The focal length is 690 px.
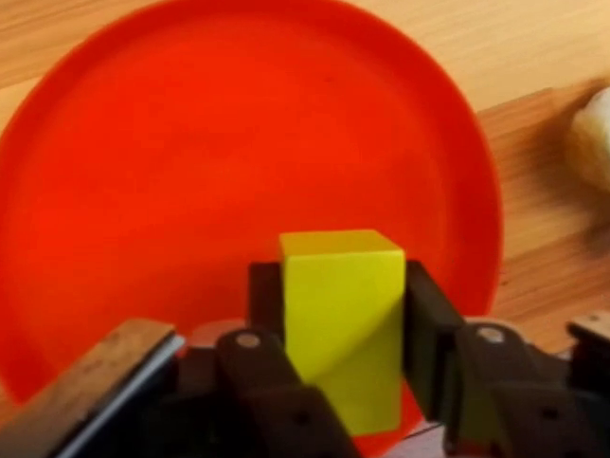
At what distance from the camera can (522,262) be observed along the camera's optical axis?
280 millimetres

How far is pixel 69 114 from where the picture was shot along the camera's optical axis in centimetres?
21.9

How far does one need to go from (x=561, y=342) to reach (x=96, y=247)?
18.9 cm

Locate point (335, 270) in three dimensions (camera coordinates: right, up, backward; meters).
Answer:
(0.007, -0.009, -0.156)

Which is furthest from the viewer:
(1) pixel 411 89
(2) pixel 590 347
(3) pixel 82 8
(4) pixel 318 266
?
(1) pixel 411 89

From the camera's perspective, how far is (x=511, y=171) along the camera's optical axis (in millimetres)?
268

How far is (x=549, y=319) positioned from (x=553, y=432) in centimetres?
20.1

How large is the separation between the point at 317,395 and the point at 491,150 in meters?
0.181

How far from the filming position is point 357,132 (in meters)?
0.246

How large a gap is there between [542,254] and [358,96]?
0.099 m

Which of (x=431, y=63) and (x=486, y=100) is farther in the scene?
(x=486, y=100)

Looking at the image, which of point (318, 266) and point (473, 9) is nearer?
point (318, 266)

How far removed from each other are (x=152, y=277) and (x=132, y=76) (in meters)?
0.070

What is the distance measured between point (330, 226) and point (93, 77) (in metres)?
0.097

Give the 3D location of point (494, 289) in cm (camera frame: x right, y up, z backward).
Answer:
(6.6, -2.1, -25.3)

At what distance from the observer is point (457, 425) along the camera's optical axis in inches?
5.31

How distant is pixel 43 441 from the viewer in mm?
94

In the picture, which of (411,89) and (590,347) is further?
(411,89)

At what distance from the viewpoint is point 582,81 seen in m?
0.266

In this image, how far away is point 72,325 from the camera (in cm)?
23.9

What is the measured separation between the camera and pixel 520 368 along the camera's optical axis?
124mm

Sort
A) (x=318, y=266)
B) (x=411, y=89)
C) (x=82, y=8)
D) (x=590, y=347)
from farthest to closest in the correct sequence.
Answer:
1. (x=411, y=89)
2. (x=82, y=8)
3. (x=318, y=266)
4. (x=590, y=347)

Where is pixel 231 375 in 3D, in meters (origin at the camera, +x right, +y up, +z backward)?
(-0.012, -0.025, -0.115)
